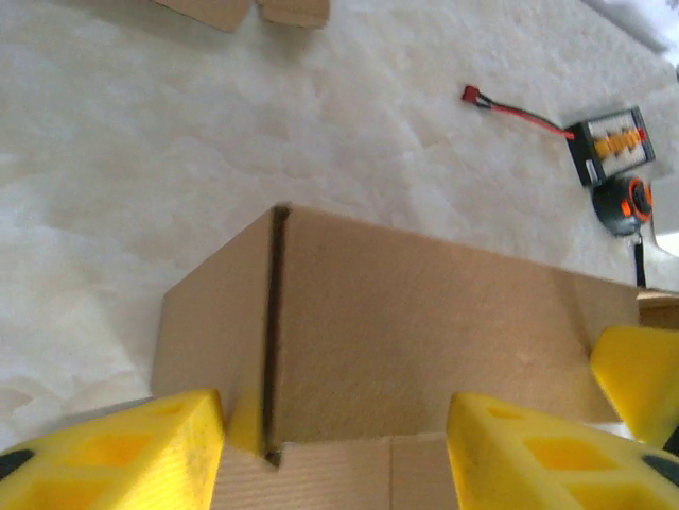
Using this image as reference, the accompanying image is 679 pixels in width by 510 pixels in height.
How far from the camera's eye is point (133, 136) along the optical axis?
220 millimetres

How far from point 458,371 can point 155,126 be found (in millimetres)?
203

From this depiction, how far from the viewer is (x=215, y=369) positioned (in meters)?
0.111

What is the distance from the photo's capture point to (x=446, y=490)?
0.899 ft

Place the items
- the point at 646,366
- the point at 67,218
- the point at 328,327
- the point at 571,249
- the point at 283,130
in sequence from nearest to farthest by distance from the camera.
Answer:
the point at 328,327, the point at 646,366, the point at 67,218, the point at 283,130, the point at 571,249

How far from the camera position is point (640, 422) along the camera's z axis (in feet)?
0.366

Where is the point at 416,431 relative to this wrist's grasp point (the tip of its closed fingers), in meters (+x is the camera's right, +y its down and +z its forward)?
(0.018, 0.005, 0.001)

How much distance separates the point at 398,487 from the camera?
26.0 centimetres

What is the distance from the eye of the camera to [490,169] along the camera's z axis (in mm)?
363

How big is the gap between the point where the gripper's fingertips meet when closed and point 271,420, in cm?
2.0

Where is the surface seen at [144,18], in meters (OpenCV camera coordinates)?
(-0.106, -0.135, 0.233)

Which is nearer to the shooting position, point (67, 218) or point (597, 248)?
point (67, 218)

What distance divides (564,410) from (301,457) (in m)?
0.156

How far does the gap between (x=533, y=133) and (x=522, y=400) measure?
1.180ft

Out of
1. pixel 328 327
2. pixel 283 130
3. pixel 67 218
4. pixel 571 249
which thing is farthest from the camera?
pixel 571 249

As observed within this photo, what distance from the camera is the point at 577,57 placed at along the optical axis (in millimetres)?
475

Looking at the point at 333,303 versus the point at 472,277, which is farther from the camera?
the point at 472,277

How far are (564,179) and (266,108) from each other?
1.042 ft

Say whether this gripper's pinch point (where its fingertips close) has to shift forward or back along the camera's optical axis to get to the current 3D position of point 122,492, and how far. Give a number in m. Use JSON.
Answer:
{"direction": "back", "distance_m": 0.039}

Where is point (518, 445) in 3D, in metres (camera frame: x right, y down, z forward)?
(0.030, 0.030, 0.067)

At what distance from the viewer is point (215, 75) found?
24.9cm

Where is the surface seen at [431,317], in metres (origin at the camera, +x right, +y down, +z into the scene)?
(0.025, 0.015, 0.105)

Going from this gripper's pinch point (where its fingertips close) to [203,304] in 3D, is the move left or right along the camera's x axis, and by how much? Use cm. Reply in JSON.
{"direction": "left", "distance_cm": 4.3}

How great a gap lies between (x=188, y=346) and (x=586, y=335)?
136 mm

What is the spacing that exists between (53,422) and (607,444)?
209 mm

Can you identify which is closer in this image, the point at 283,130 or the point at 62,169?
the point at 62,169

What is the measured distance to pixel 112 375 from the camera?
0.649 feet
